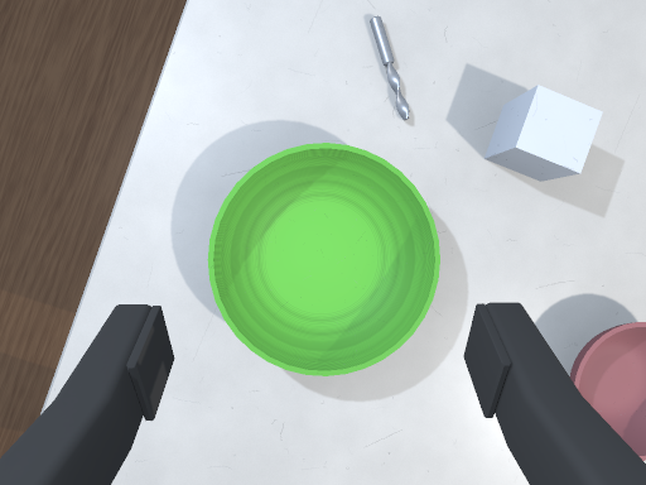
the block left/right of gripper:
Right.
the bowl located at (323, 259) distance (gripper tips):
17.9 centimeters.
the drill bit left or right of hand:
Right.
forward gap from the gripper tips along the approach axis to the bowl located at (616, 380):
12.2 centimeters.
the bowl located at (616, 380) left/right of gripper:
Right.
